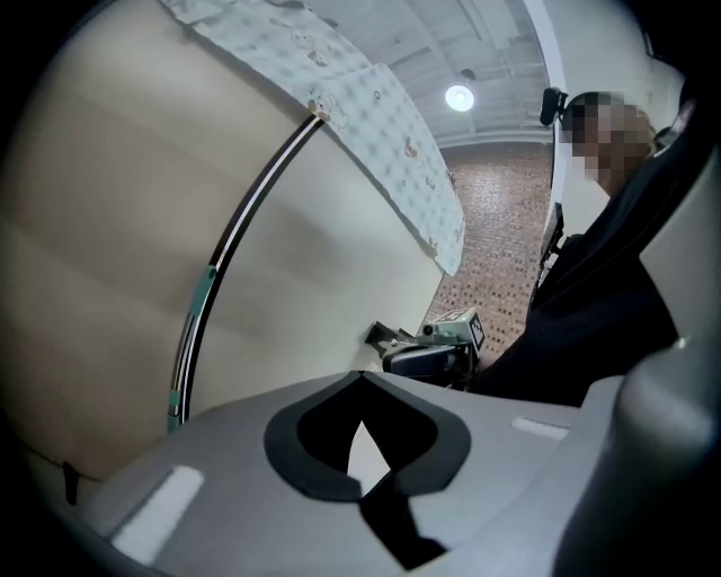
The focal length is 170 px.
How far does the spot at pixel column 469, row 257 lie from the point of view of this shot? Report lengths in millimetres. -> 2224
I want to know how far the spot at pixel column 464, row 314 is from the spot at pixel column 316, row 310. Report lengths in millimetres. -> 343
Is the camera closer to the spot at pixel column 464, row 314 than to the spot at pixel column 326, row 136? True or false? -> True.
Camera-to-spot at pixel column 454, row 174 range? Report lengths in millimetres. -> 2860
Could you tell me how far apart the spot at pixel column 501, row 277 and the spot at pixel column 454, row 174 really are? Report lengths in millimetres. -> 2436
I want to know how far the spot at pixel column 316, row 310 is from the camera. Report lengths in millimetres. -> 439
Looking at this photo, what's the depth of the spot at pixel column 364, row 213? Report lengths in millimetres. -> 454
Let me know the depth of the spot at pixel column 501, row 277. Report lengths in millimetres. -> 1861
